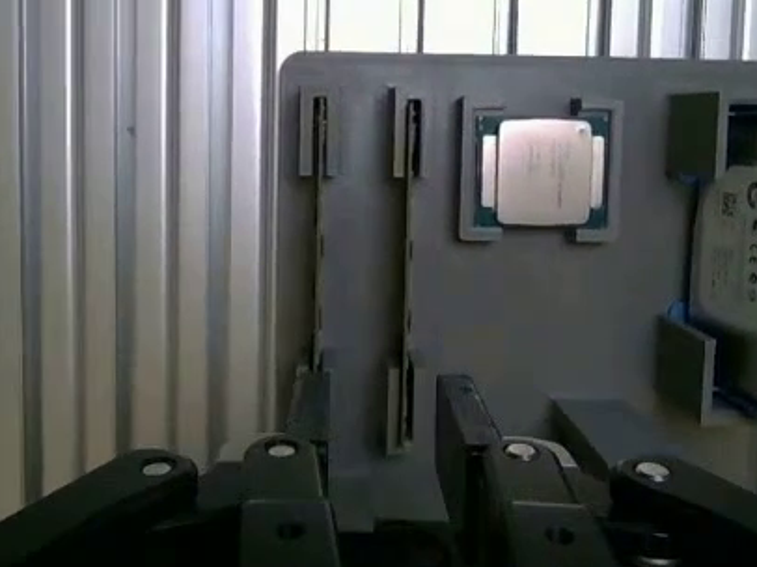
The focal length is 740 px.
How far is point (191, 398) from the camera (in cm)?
31.5
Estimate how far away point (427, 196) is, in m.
0.304
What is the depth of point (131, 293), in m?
0.313
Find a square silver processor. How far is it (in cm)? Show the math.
Position in the image: (550, 166)
Opposite edges: (543, 120), (543, 224)
Size in the image = 224 − 120 = 104 px
Actual size ≈ 4.1 cm
Distance = focal length × actual size ÷ size in the image = 740 × 4.1 ÷ 104 = 29.2 cm
